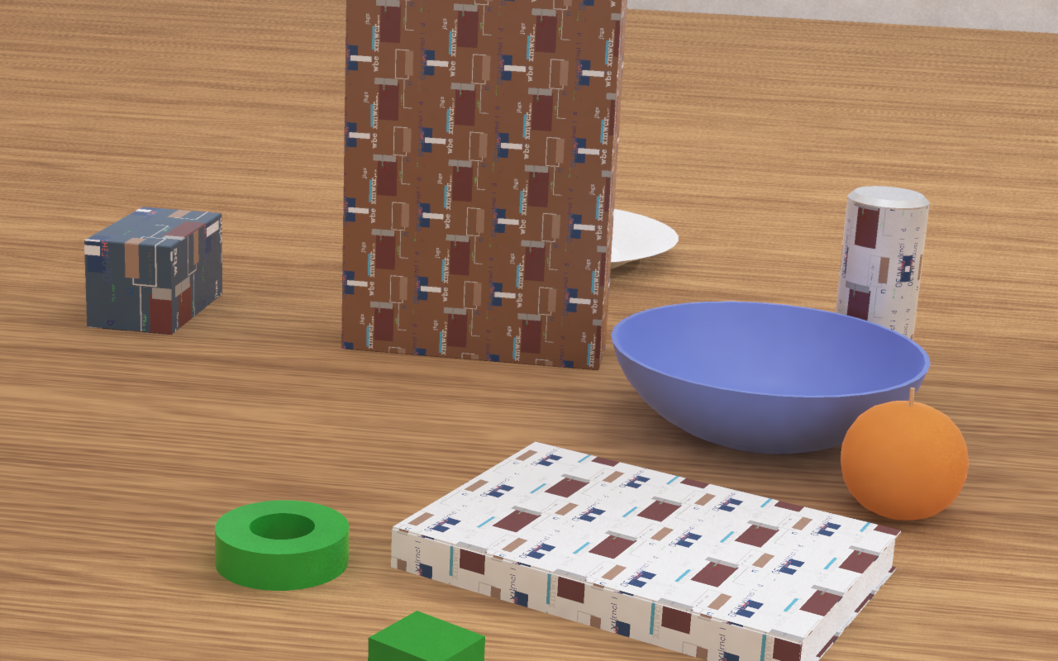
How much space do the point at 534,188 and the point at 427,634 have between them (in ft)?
1.59

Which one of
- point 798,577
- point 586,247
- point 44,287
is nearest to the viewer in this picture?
point 798,577

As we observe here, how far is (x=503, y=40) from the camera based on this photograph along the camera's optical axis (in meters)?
1.07

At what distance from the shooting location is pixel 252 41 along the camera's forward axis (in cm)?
269.3

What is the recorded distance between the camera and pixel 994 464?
98.9 cm

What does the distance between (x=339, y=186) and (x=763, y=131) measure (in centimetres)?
65.9

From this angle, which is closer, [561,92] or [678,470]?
[678,470]

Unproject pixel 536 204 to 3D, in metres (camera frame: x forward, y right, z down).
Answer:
(1.099, 0.005, -0.084)

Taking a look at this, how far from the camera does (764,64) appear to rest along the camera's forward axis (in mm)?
2723

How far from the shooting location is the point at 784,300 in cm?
132.2

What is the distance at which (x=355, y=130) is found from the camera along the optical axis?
3.609ft

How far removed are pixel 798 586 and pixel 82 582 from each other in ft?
1.11

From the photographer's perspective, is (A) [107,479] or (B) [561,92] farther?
(B) [561,92]

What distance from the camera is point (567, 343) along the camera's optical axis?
1124 mm

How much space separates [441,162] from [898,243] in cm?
30.5

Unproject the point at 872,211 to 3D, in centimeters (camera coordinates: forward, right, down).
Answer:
(106.4, 22.2, -7.7)

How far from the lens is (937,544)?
0.87m

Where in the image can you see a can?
(883, 256)
